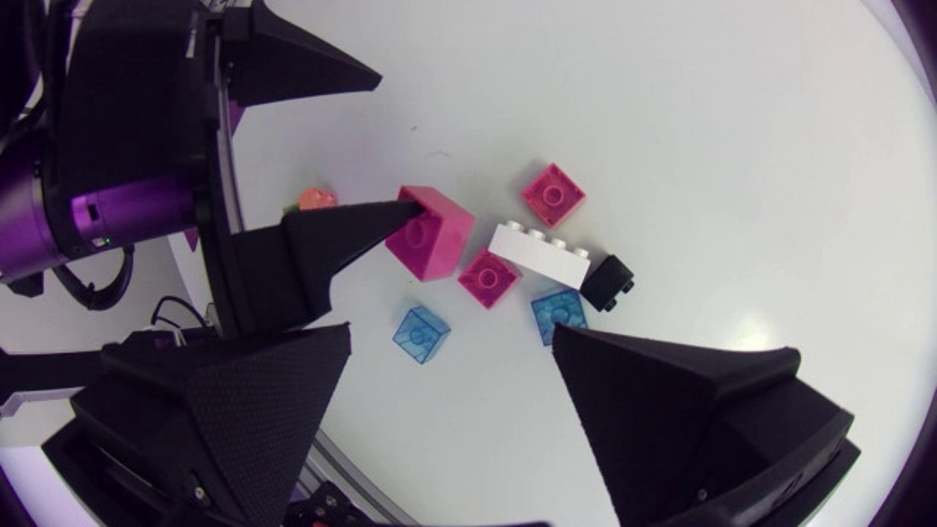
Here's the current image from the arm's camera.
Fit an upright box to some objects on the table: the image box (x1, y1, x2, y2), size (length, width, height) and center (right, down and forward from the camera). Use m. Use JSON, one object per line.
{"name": "pink block", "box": [521, 164, 586, 227], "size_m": [0.032, 0.031, 0.023], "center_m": [0.058, -0.044, 0.215]}
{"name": "translucent blue toy brick", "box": [394, 306, 451, 365], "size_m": [0.035, 0.033, 0.023], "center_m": [-0.032, 0.053, 0.251]}

